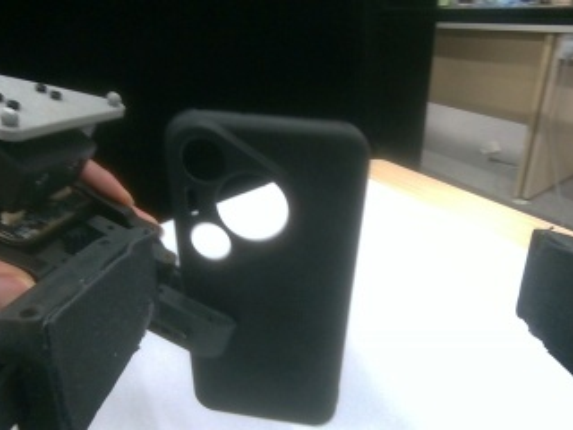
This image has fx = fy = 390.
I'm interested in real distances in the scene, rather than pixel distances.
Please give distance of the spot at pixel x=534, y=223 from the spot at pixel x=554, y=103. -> 1273 millimetres
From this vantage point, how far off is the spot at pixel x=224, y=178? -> 145 millimetres
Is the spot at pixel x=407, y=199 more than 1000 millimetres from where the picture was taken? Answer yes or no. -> no
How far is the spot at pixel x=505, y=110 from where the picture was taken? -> 1582 millimetres
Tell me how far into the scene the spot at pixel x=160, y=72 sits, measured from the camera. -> 1041 millimetres
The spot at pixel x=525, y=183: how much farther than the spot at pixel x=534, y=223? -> 1175 millimetres
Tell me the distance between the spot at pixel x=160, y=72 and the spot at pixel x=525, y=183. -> 1499 millimetres
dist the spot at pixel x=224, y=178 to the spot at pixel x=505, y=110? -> 1766 millimetres
